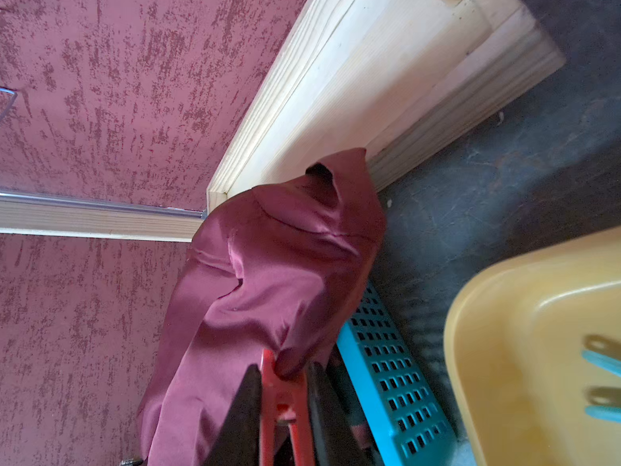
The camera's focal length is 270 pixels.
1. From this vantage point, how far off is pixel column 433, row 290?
Approx. 24.0 centimetres.
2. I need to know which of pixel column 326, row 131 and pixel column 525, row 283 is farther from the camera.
Pixel column 326, row 131.
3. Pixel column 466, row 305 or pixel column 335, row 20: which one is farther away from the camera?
Pixel column 335, row 20.
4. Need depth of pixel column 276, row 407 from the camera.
Approx. 8.1 centimetres.
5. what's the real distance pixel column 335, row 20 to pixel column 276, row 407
Approx. 40.0 centimetres.
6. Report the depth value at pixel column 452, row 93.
Approx. 18.6 centimetres.
